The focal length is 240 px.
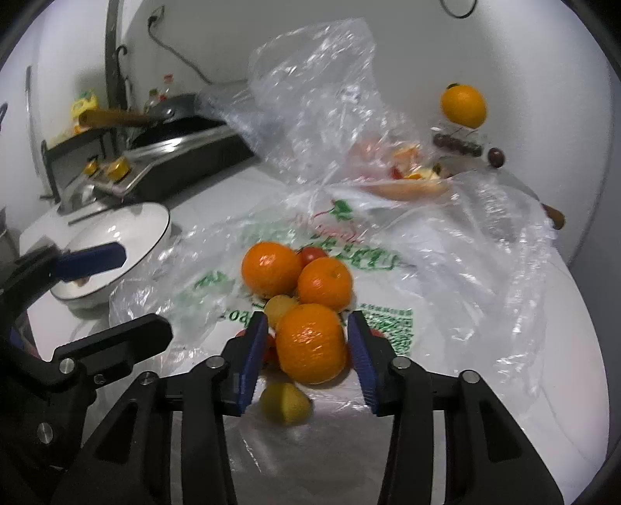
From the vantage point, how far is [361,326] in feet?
0.340

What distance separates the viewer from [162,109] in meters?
0.398

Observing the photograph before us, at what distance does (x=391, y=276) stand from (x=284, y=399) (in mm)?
140

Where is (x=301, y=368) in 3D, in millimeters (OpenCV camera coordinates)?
(-3, 57, 110)

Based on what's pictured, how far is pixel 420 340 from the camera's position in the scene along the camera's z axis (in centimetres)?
14.8

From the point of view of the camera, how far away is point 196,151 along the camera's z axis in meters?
0.329

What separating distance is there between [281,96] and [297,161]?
0.100 meters

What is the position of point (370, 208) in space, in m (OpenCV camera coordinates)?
(0.058, -0.041, 0.212)

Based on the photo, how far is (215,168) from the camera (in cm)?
41.2

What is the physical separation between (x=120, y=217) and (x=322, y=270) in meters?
0.297

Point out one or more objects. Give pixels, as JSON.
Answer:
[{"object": "flat clear plastic bag", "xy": [446, 295]}]

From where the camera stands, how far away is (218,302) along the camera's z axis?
0.177 m

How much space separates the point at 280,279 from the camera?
15.9 centimetres

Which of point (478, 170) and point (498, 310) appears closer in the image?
point (498, 310)

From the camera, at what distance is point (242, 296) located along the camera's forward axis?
183 mm

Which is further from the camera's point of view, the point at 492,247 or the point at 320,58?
the point at 320,58

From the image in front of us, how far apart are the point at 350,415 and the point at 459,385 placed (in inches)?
2.90

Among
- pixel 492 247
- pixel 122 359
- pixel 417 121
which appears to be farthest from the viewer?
pixel 417 121
